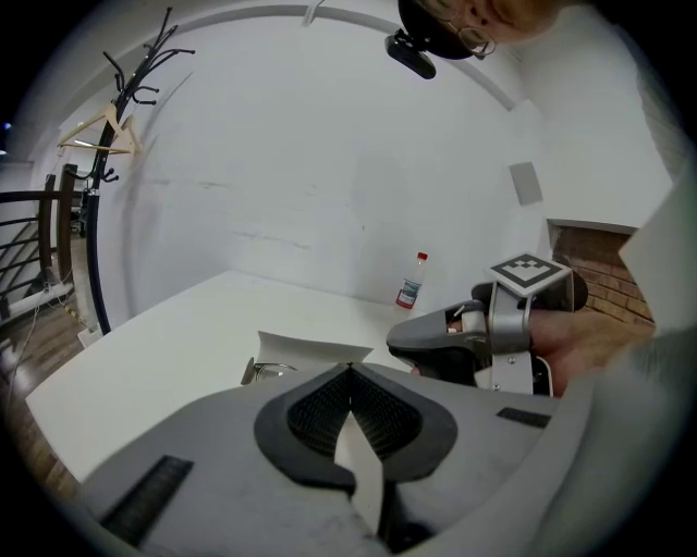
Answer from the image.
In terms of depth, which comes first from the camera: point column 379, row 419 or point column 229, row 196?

point column 379, row 419

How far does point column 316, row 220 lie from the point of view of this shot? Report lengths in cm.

53.3

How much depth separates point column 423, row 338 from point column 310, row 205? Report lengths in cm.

37.5

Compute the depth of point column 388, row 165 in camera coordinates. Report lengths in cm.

52.0

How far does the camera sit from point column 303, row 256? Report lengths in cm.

55.5

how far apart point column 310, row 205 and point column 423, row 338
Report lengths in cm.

52.2

